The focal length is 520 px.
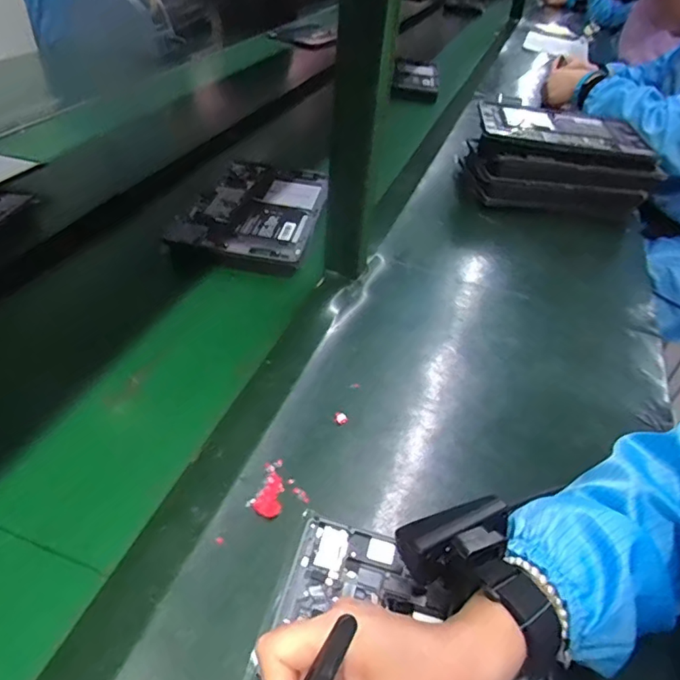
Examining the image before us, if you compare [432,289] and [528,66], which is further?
[528,66]

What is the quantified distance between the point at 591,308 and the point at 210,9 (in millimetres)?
1614

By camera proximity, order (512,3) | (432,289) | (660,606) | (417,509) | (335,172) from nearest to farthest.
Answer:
(660,606) → (417,509) → (335,172) → (432,289) → (512,3)

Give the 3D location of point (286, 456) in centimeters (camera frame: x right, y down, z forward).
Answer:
(-4.4, 9.5, 42.9)

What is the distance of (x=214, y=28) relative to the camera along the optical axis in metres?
1.721

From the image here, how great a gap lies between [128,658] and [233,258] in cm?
42.1

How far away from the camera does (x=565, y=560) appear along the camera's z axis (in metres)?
0.293

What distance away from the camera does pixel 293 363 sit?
0.512 m

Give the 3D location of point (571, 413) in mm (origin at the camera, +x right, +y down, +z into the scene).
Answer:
(223, 70, 504)

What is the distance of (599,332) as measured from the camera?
602mm

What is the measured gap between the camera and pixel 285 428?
1.473ft

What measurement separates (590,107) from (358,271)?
75.1cm

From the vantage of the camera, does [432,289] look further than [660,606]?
Yes

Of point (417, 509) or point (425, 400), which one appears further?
point (425, 400)

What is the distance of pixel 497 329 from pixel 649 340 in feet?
0.574

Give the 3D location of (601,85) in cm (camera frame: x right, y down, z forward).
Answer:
(51.4, -50.1, 103.1)

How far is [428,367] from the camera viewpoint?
1.723 ft

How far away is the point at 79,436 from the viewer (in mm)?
442

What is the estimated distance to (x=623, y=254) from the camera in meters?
0.767

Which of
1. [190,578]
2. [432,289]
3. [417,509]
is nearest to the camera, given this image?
[190,578]

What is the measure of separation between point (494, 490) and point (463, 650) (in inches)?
7.65

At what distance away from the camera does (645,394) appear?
1.743ft

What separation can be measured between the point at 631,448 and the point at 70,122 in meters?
1.613
